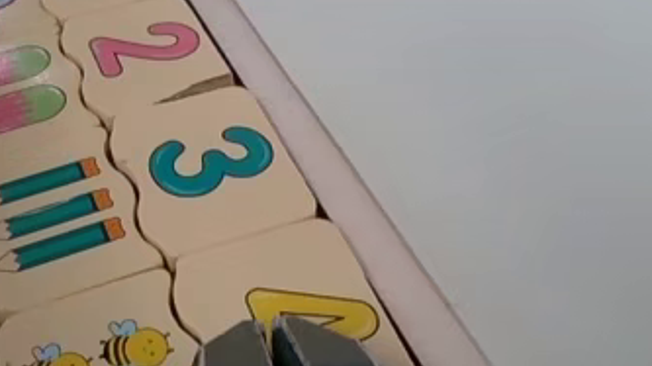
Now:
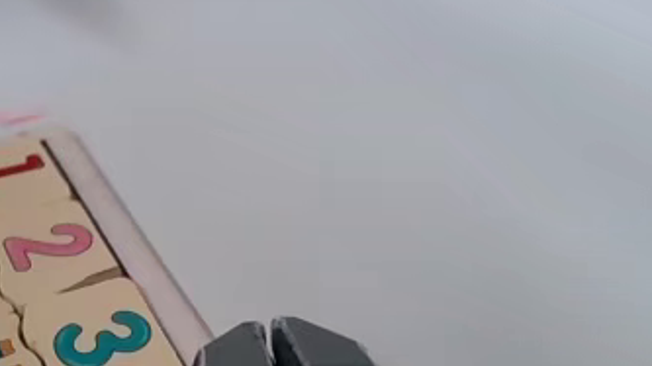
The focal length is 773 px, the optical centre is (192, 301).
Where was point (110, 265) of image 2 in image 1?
[221, 71]
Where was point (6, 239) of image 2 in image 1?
[93, 40]
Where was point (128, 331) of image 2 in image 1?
[243, 151]
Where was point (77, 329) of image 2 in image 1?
[178, 148]
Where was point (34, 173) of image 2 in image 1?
out of view
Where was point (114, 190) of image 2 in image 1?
out of view
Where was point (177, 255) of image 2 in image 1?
[306, 64]
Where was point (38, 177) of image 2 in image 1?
out of view
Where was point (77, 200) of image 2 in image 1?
out of view
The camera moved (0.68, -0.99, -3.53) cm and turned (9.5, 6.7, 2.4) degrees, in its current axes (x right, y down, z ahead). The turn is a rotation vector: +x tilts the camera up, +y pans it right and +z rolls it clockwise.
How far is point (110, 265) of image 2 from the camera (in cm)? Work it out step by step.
In image 1: (221, 71)
Lens distortion: small
Corrected for the turn = (221, 71) rotated by (-9.5, -6.7, -2.4) degrees = (124, 206)
Parallax in y = 206 − 265 = -59 px
Pixels from centre = 206 − 301 = -95 px
Depth = (focal length × move down − pixels from centre × move ahead) ÷ parallax = (773 × (-0.99) − (-95) × (-3.53)) ÷ (-59) = (-765.27 − 335.35) ÷ (-59) = -1100.62 ÷ (-59) = 18.7 cm
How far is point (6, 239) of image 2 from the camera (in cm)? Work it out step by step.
In image 1: (93, 40)
Lens distortion: small
Corrected for the turn = (93, 40) rotated by (-9.5, -6.7, -2.4) degrees = (-3, 178)
Parallax in y = 178 − 239 = -61 px
Pixels from centre = 178 − 301 = -123 px
Depth = (focal length × move down − pixels from centre × move ahead) ÷ parallax = (773 × (-0.99) − (-123) × (-3.53)) ÷ (-61) = (-765.27 − 434.19) ÷ (-61) = -1199.46 ÷ (-61) = 19.7 cm
